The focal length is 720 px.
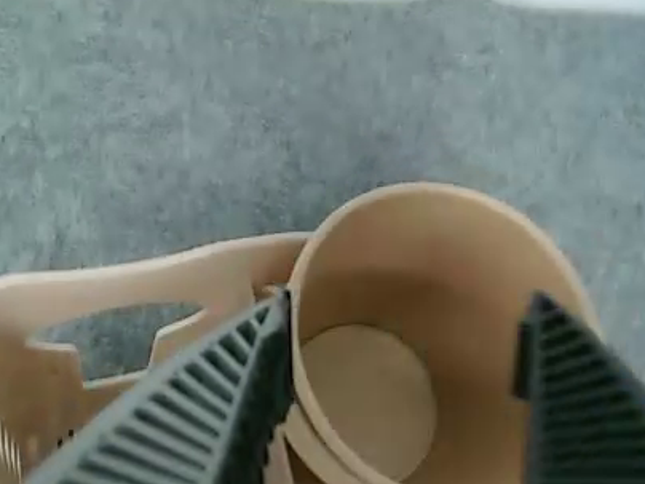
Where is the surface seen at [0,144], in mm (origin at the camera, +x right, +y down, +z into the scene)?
(-142, -43, 324)

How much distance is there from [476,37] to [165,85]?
0.19 metres

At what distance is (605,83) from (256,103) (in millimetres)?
222

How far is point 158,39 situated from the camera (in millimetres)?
362

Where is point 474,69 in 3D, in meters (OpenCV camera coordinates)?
(0.089, -0.100, 0.411)

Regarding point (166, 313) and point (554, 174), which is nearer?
point (166, 313)

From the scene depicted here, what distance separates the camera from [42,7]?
35.0 centimetres

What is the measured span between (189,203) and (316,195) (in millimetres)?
63

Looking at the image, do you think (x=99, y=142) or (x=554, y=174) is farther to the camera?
(x=554, y=174)

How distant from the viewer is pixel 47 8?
35.0 cm

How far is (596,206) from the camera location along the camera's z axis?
0.40 m

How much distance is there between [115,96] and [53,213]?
0.07m

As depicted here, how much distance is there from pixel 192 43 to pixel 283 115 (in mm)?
59

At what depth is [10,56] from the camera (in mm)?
337

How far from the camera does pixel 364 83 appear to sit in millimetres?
387

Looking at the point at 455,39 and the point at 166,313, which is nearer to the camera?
the point at 166,313

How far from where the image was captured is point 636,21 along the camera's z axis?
0.46 metres

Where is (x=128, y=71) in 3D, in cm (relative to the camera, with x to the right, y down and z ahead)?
(-9.5, -8.4, 35.2)

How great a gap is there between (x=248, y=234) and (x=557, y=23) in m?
0.25

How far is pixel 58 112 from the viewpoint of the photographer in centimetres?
33.5

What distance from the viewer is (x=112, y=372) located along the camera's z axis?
0.31 meters
